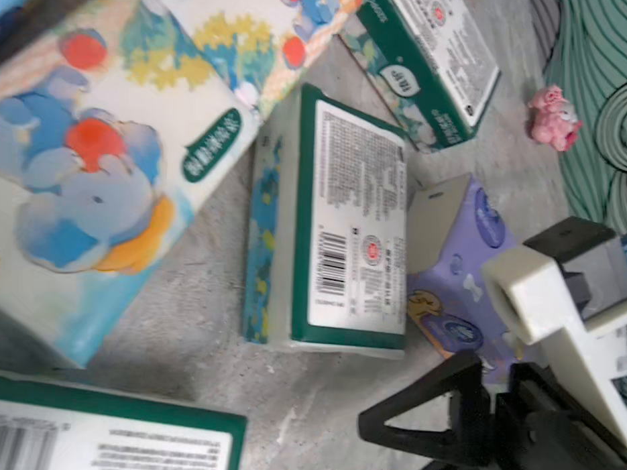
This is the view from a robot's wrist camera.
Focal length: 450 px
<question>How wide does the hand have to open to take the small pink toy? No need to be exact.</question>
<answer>about 0.06 metres</answer>
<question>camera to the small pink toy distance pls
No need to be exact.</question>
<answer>about 0.53 metres</answer>
